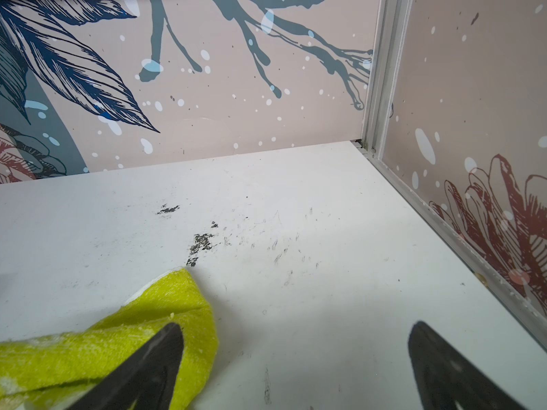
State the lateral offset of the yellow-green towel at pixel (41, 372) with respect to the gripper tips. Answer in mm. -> left by 125 mm
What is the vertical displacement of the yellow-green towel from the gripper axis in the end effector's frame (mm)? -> down by 32 mm
